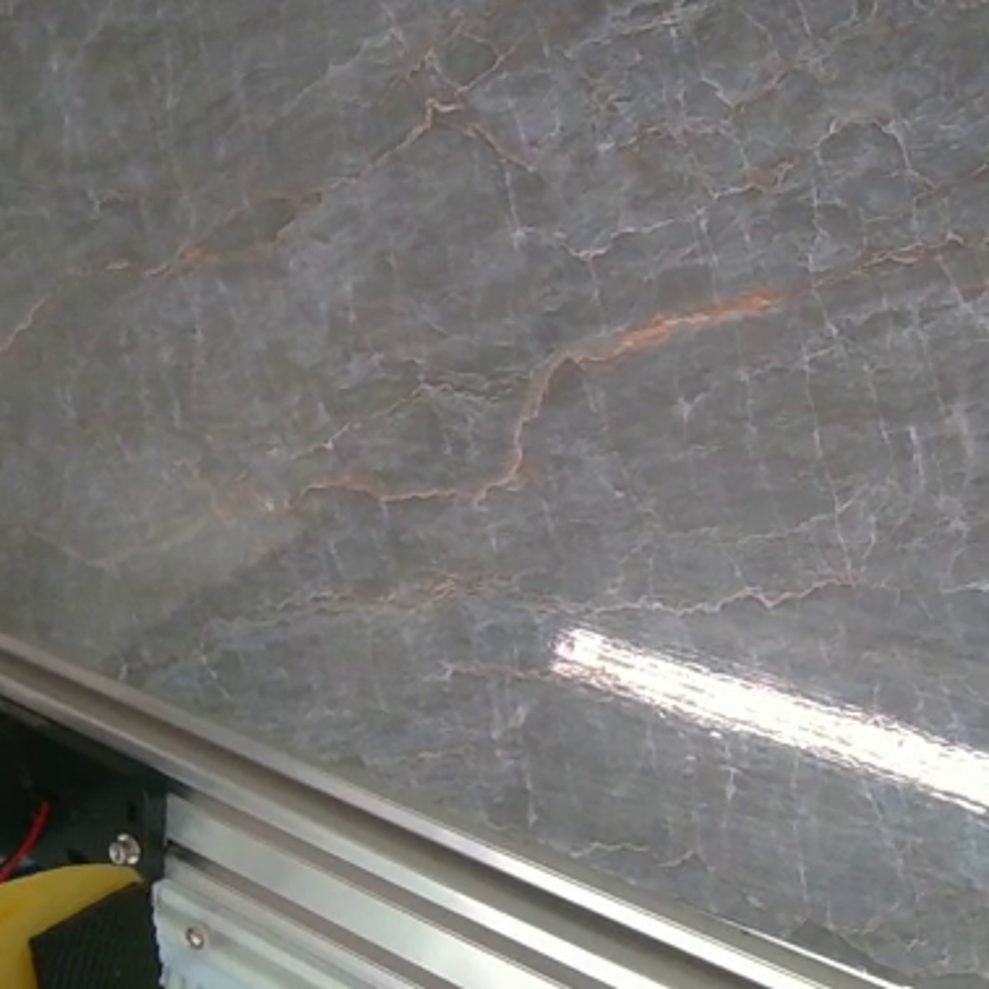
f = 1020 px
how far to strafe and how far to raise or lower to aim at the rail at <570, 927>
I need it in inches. 0.9 inches to the left, 8.2 inches down
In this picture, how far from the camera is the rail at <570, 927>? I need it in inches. 14.0 inches
